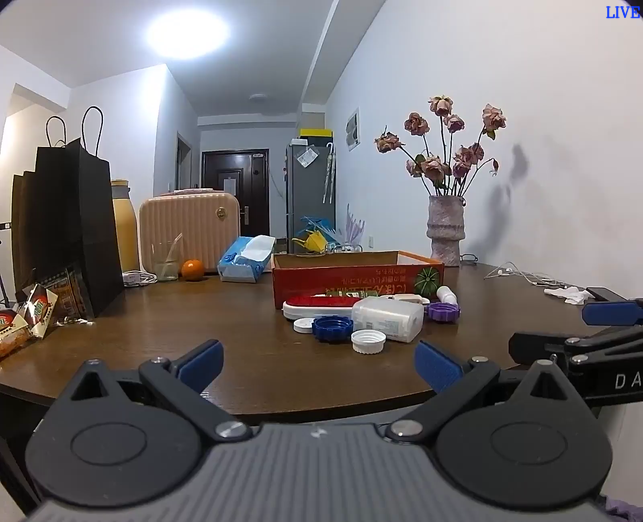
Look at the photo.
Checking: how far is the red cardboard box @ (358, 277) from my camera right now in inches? ~20.5 inches
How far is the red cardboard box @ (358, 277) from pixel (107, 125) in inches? ~133.6 inches
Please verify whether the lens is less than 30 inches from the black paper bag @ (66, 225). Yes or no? yes
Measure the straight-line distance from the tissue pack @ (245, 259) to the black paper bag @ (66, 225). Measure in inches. ~16.5 inches
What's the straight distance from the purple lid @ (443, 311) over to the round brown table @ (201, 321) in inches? ~14.6 inches
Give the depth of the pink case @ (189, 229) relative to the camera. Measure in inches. ~31.1 inches
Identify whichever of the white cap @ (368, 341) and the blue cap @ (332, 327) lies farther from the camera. the blue cap
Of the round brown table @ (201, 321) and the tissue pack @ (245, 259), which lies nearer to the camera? the round brown table
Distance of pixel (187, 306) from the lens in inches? ~20.4 inches
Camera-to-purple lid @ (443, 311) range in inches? ~16.3 inches
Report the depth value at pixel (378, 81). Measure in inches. ~75.1 inches
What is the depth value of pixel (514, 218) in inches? ~33.5 inches
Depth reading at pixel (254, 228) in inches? ~198.6 inches
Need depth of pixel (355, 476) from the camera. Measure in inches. ~1.8 inches
